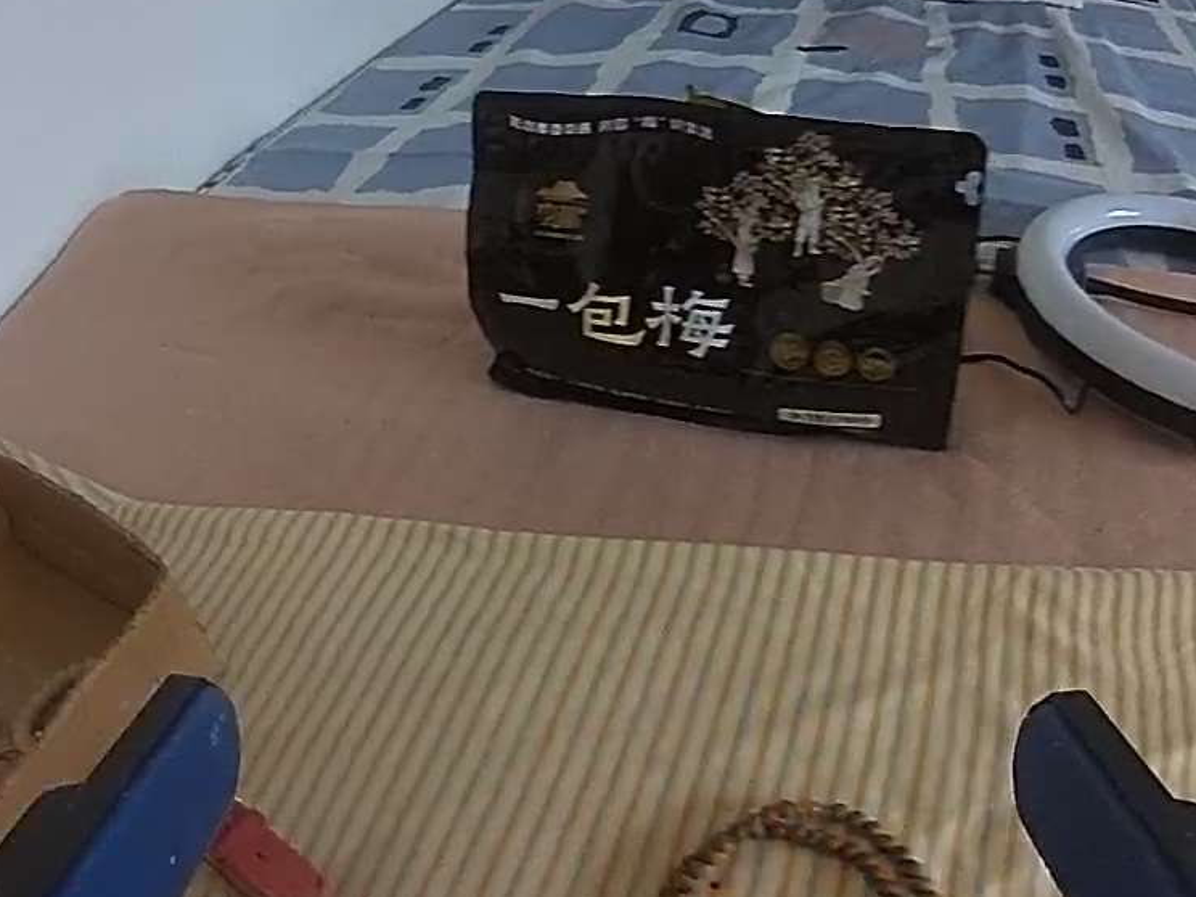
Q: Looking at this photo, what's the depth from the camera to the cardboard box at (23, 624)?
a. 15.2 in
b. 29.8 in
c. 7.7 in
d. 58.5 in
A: a. 15.2 in
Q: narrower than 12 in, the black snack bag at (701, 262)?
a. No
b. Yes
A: b. Yes
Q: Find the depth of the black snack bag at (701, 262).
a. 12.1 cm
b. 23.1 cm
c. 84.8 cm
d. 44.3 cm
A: d. 44.3 cm
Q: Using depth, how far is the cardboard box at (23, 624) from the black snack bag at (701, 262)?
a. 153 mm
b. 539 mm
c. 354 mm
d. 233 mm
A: c. 354 mm
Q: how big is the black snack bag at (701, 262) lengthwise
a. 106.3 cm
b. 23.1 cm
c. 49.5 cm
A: b. 23.1 cm
